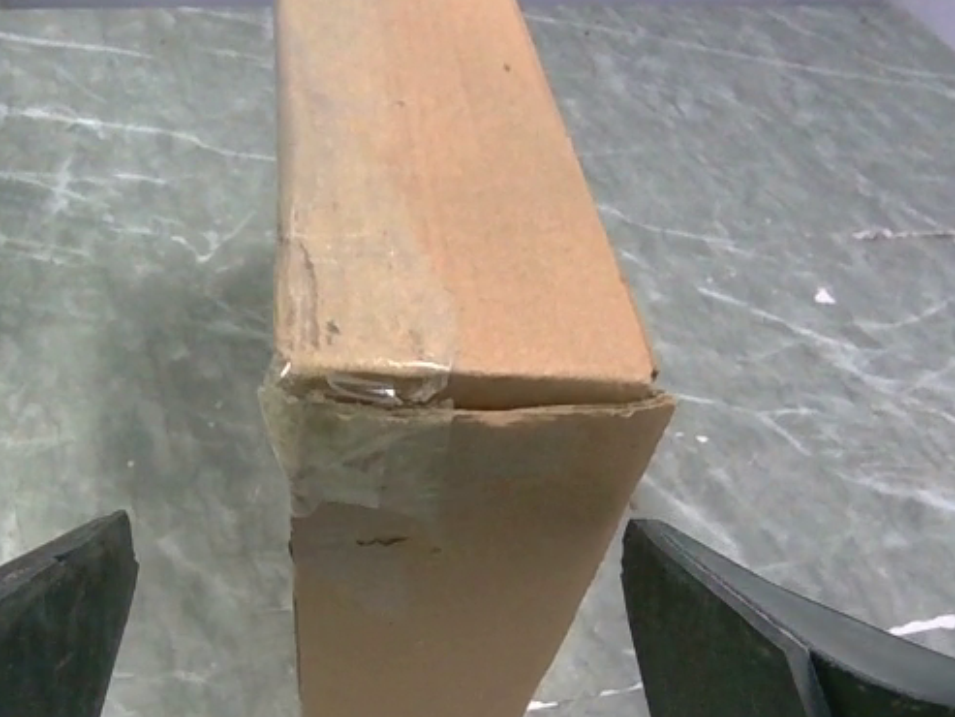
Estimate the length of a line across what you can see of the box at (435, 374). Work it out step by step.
Actual size ≈ 5.9 cm
Opposite edges: (272, 374), (653, 374)
Size in the image = 653 - 272 = 381 px
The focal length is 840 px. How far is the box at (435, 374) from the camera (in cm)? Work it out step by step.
Depth = focal length · actual size / size in the image = 840 · 5.9 / 381 = 13.0 cm
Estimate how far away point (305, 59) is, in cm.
18.0
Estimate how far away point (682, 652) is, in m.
0.117
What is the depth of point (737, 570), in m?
0.115
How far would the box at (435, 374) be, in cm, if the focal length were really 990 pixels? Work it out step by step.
Depth = focal length · actual size / size in the image = 990 · 5.9 / 381 = 15.3 cm
